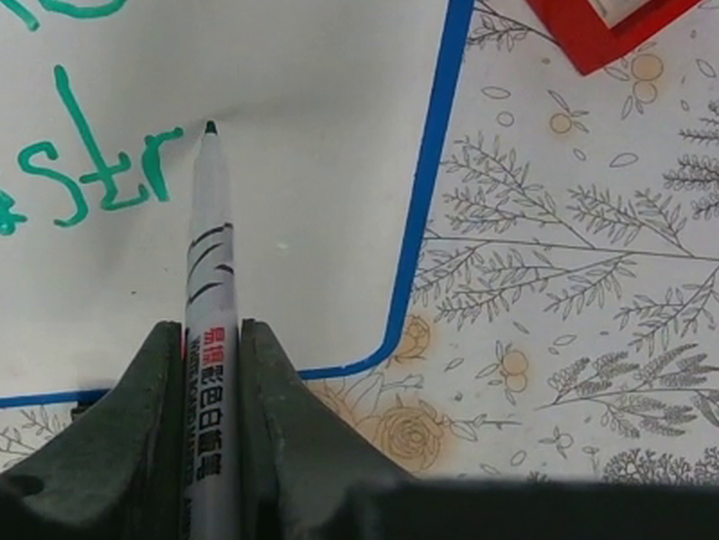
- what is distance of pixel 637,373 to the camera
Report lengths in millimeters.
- 336 millimeters
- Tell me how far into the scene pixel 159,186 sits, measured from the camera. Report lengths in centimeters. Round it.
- 20 centimeters
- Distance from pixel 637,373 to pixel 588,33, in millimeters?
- 135 millimeters
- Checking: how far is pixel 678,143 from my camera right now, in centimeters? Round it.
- 34 centimeters
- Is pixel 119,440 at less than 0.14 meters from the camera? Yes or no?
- yes
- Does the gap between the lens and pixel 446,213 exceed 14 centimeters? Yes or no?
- yes
